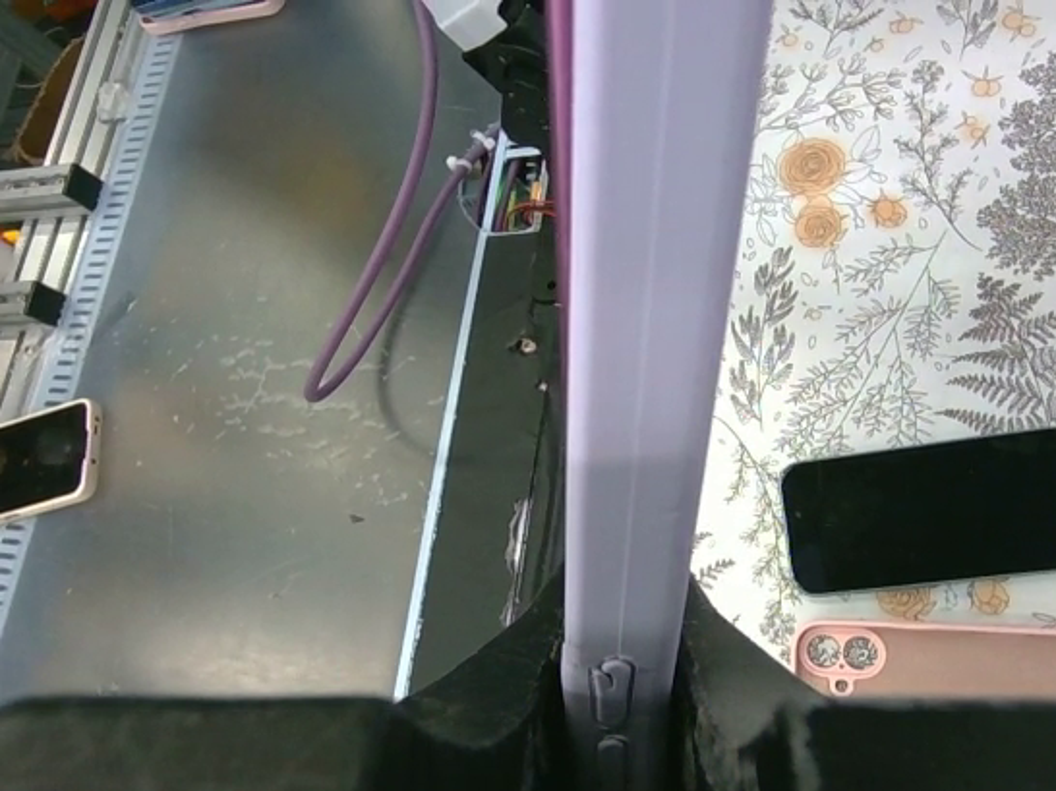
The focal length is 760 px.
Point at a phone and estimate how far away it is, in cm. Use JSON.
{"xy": [977, 507], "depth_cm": 37.2}
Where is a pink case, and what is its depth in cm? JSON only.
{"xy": [161, 28], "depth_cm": 66.1}
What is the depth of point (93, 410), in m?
0.562
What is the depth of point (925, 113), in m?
0.442
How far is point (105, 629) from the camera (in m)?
0.516
